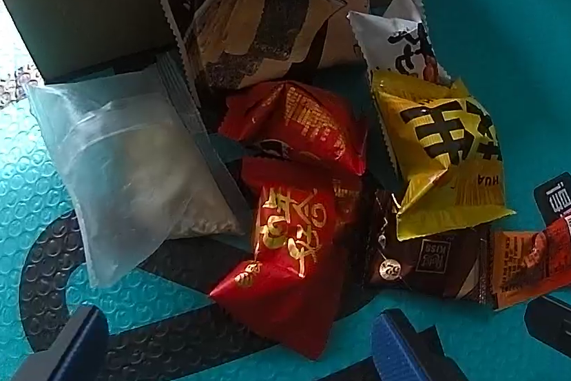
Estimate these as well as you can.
### Which sits closer to the frame's right border: the yellow packet at (442, 139) or the red snack packet at (285, 294)?
A) the red snack packet B) the yellow packet
B

### If your eyes travel up the frame, which of the red snack packet at (285, 294) or the yellow packet at (442, 139) is the final one they meet?
A) the red snack packet B) the yellow packet
B

### If you average the pixel positions of the red snack packet at (285, 294) and the yellow packet at (442, 139), is the result to the right or left of the red snack packet at (285, 294)?
A) right B) left
A

